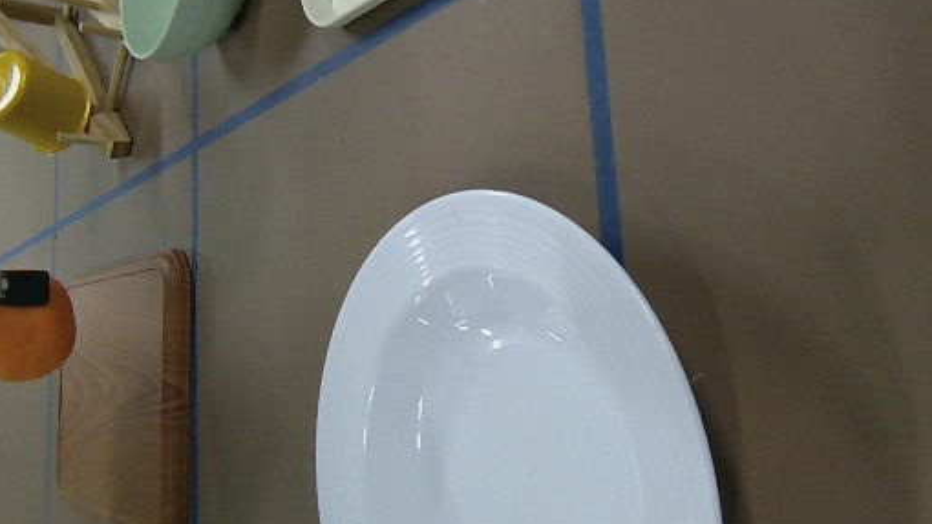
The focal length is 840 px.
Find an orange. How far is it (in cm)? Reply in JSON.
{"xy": [22, 342], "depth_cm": 54.0}
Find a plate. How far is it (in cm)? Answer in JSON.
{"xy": [519, 497], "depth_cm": 33.3}
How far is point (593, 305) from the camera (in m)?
0.280
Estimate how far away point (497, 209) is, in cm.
31.6
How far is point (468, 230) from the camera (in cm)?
33.2
